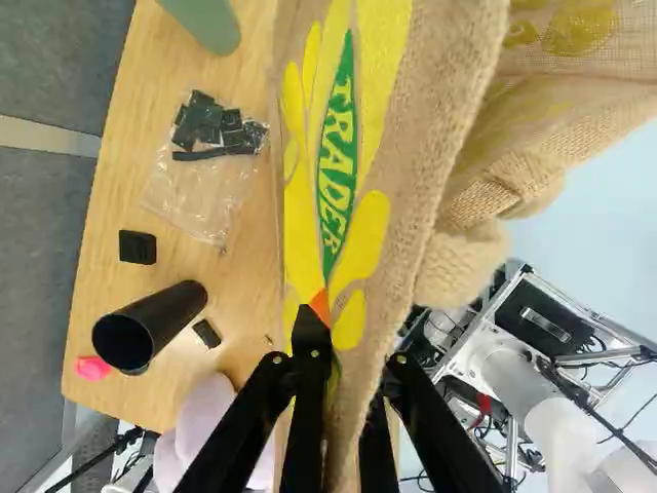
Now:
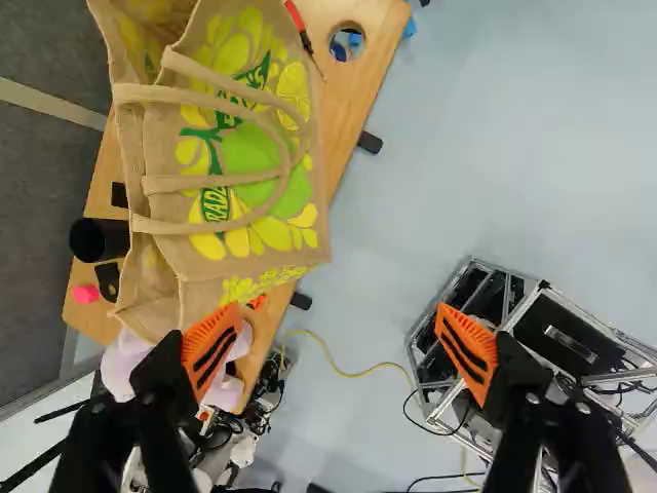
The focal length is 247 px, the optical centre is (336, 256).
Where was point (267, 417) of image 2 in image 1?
hidden
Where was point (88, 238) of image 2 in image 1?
[117, 331]
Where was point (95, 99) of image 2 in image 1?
[84, 115]
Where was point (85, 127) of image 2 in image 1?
[70, 156]
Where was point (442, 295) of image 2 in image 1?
hidden
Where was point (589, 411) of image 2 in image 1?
on the gripper
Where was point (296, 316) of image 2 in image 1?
hidden
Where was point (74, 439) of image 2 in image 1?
on the gripper
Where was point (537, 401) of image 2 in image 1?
on the gripper
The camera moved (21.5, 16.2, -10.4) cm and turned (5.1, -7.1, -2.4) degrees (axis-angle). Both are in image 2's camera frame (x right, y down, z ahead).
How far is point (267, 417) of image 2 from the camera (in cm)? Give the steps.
Same point in image 1: hidden, so can't triangulate
Depth ≈ 99.8 cm
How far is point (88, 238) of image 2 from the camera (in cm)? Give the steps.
Same point in image 1: (117, 331)
Lens distortion: small
With the camera's turn undone = (117, 331) rotated by (-5.1, 7.1, 2.4) degrees = (158, 339)
Shift in y = 339 − 238 = 101 px
Pixels from centre = 339 − 256 = 83 px
Depth = (focal length × move down − pixels from centre × move ahead) / shift = (247 × 16.2 − 83 × (-10.4)) / 101 = (4001.4 − (-863.2)) / 101 = 4864.6 / 101 = 48.2 cm
